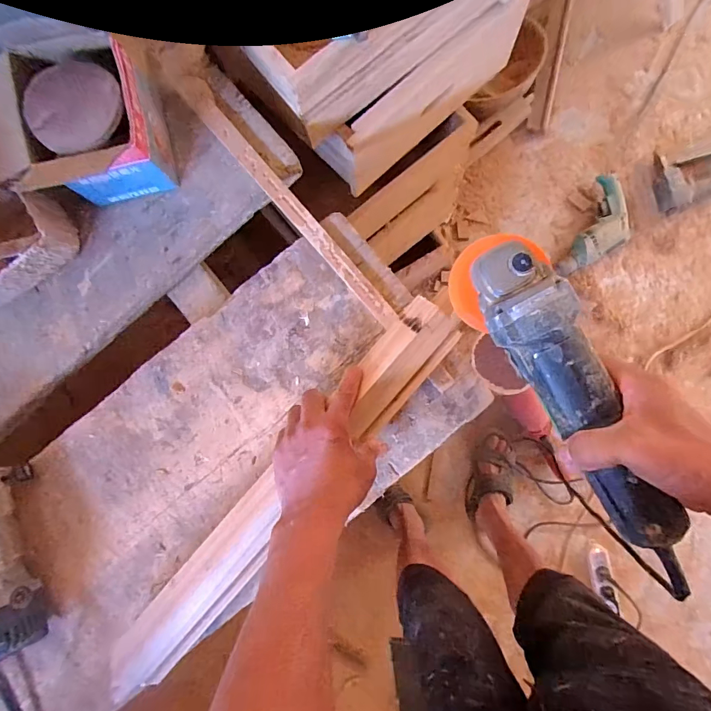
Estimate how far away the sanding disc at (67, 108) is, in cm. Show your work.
Edge pixels: (22, 108), (124, 109)
True size ≈ 10.4 cm
Apparent size = √((124 − 22)² + (109 − 108)²) = 102 px
Focal length ≈ 420 px
Depth = focal length × true size ÷ apparent size = 420 × 10.4 ÷ 102 = 42.8 cm
